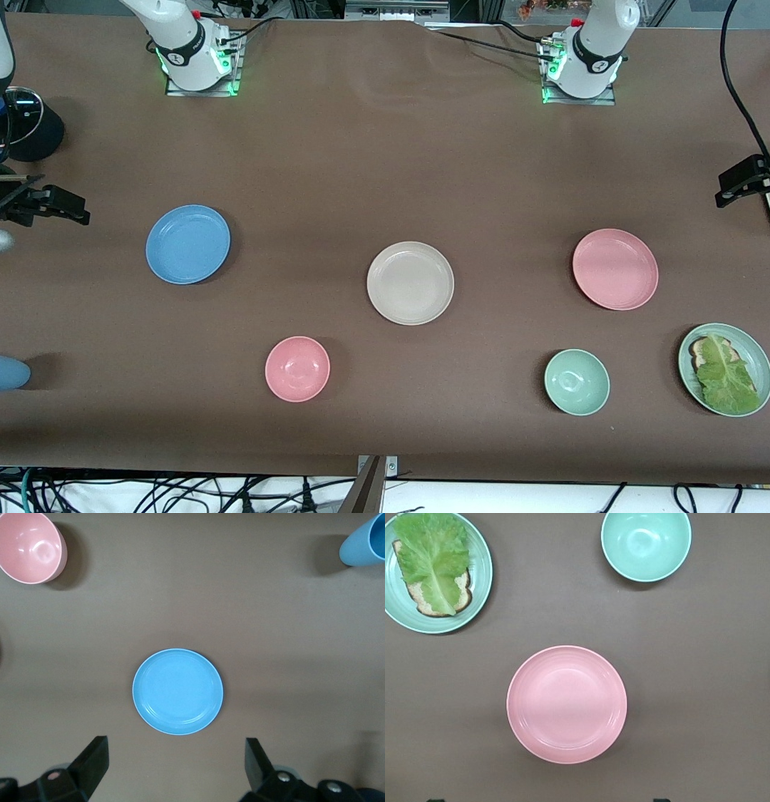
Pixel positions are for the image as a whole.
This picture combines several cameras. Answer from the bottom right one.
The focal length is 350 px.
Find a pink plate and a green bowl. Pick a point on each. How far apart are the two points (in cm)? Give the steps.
Pink plate: pixel (567, 704), depth ≈ 59.6 cm
Green bowl: pixel (646, 534), depth ≈ 55.6 cm
Gap across the image ≈ 30.2 cm
Depth gap = 59.6 − 55.6 = 4.0 cm
Distance = √(gap across the image² + depth gap²) = √(30.2² + 4.0²) = 30.5 cm
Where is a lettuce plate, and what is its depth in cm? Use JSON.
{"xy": [430, 570], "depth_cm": 54.8}
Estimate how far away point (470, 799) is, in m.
0.620
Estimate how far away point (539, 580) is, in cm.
57.9
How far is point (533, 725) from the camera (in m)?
0.597
